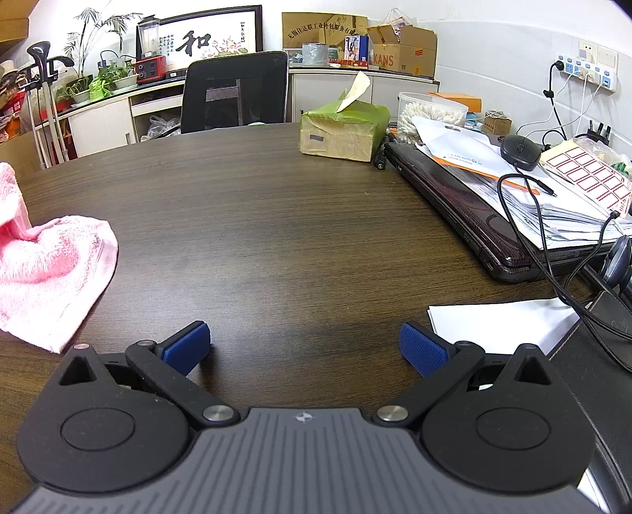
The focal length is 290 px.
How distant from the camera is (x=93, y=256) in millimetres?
180

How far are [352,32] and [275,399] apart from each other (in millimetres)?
2018

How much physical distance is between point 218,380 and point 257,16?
77.43 inches

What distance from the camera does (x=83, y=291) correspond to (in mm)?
163

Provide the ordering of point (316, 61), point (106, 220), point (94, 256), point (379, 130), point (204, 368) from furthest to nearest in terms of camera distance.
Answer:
point (316, 61)
point (379, 130)
point (106, 220)
point (94, 256)
point (204, 368)

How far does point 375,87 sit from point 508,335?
1.452m

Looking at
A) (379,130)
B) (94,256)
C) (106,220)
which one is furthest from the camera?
(379,130)

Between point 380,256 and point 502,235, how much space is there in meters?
0.091

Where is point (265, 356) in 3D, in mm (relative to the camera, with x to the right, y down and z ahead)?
(-21, 47, 140)

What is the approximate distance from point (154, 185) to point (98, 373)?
0.286 meters

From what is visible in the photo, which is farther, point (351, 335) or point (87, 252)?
point (87, 252)

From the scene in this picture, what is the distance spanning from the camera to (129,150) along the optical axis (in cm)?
41.7

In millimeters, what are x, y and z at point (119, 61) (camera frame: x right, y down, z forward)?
(-1170, -1238, 1229)

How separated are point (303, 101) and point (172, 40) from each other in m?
1.005

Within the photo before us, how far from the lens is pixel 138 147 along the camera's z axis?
0.422 meters

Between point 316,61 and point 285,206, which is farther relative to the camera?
point 316,61

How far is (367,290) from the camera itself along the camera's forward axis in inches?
6.92

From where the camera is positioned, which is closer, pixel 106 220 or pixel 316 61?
pixel 106 220

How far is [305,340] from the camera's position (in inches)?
5.83

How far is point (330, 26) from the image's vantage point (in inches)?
55.37

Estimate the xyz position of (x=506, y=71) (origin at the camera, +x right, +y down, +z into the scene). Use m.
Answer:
(0.775, -0.737, 0.775)

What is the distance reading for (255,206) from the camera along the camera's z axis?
0.829 ft

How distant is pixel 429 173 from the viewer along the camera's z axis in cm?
25.6
